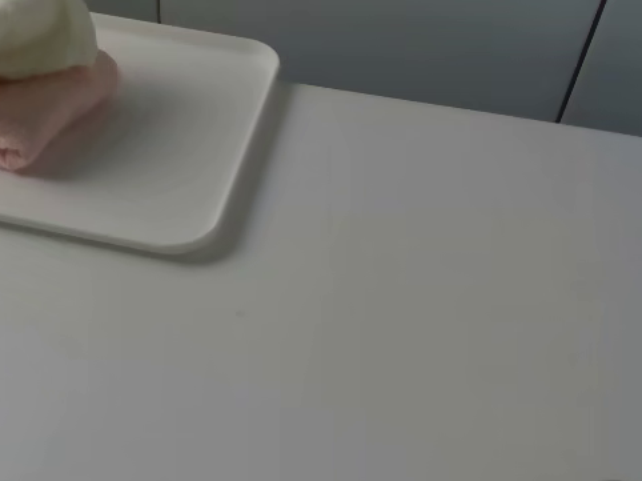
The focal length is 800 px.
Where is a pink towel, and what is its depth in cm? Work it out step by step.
Position in the image: (0, 121)
Endpoints: (0, 81), (18, 169)
Size in the image = √((18 − 0)² + (169 − 81)²) = 90 px
Physical size ≈ 6.1 cm
Depth = focal length × physical size ÷ size in the image = 800 × 6.1 ÷ 90 = 54.2 cm
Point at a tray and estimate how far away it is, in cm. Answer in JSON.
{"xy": [143, 175], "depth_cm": 56.4}
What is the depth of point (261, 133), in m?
0.603
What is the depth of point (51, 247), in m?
0.515
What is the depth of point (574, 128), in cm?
62.1
